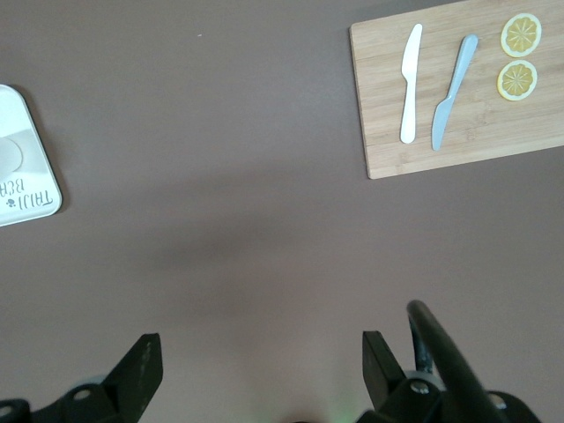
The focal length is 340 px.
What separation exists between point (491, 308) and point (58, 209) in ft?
2.612

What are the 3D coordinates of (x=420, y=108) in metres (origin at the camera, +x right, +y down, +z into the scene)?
(0.214, -0.163, 0.531)

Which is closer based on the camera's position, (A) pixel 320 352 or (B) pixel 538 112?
(B) pixel 538 112

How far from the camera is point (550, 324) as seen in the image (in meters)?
0.627

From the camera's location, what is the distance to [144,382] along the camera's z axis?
13.1 cm

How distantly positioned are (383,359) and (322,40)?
1.683 ft

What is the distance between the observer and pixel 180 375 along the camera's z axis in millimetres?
668

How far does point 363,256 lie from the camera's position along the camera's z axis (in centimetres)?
60.3

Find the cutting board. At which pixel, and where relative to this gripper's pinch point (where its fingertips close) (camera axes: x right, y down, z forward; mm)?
(486, 119), offset (333, -208, 373)

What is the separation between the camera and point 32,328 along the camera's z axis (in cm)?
65.0

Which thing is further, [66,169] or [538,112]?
[66,169]

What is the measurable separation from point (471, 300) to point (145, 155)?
63.0 centimetres

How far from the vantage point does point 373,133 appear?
541 mm

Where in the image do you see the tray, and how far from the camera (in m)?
[23,176], 0.579 m

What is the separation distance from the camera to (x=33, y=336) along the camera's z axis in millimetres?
654

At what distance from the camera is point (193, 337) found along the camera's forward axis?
64.7cm

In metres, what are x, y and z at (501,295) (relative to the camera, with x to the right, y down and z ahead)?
(0.396, 0.151, 0.615)

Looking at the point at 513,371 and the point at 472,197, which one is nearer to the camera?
the point at 472,197

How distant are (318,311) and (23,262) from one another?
55.0 cm
